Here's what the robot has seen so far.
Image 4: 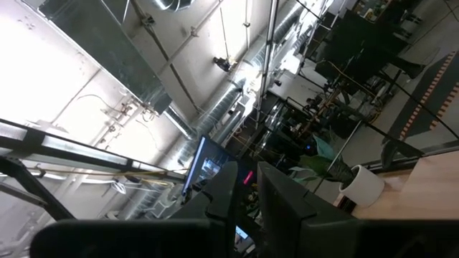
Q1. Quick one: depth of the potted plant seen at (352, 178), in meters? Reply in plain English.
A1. Depth: 0.67 m.

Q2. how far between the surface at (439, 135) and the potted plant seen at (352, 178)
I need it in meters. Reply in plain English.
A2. About 2.21 m, straight-line.

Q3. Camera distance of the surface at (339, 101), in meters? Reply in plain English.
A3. Looks like 4.52 m.

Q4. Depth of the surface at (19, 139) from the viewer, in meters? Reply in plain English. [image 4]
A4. The surface at (19, 139) sits about 1.35 m away.

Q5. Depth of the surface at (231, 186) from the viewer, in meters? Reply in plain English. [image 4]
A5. Roughly 0.08 m from the viewpoint.

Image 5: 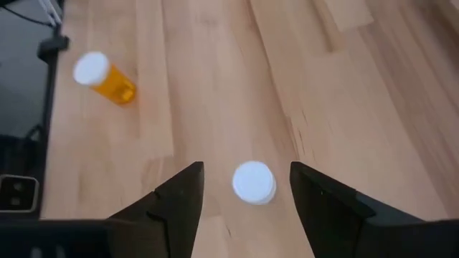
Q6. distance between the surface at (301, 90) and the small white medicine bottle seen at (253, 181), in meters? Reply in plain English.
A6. Approximately 0.14 m.

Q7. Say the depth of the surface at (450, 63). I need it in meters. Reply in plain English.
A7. 0.25 m from the camera.

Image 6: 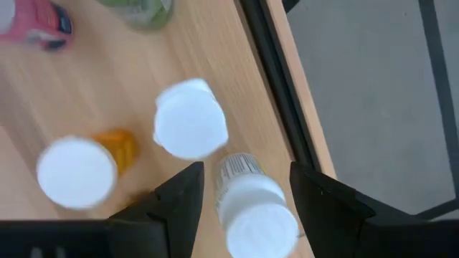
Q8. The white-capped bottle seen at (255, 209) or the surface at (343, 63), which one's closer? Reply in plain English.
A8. The white-capped bottle seen at (255, 209) is nearer the lens.

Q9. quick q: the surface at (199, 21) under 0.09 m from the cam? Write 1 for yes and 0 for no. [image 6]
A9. 0

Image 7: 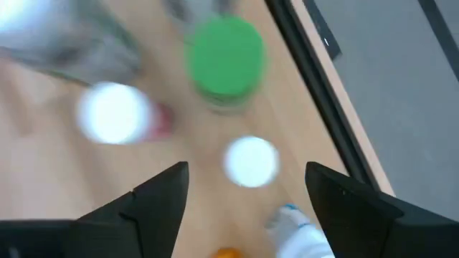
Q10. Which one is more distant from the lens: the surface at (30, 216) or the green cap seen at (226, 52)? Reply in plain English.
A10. I'd go with the surface at (30, 216).

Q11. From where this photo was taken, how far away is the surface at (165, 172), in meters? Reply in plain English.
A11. It's about 0.09 m away.

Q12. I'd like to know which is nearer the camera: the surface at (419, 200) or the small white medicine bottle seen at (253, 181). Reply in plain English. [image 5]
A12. Pretty sure it's the small white medicine bottle seen at (253, 181).

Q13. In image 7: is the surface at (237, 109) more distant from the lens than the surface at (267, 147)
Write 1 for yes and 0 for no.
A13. 1

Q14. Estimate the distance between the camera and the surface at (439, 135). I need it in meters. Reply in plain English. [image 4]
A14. Maybe 2.16 m.

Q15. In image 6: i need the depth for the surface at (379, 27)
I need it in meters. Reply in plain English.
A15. That's 1.02 m.

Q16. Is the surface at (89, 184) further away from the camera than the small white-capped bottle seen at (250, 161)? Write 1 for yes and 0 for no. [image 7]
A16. 1

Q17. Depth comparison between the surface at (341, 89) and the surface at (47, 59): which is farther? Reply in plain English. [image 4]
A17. That would be the surface at (341, 89).

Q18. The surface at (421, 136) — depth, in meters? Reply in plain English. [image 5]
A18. 0.23 m, roughly.

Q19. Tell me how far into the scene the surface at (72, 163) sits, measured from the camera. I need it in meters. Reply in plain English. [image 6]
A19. The surface at (72, 163) sits about 0.14 m away.

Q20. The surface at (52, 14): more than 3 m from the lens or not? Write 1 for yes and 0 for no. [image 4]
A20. 0

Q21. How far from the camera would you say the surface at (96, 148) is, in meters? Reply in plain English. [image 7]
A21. Somewhere near 0.26 m.

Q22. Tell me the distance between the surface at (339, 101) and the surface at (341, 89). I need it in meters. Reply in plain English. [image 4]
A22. About 0.23 m.

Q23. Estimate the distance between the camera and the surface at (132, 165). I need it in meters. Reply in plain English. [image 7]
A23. Its depth is about 0.22 m.

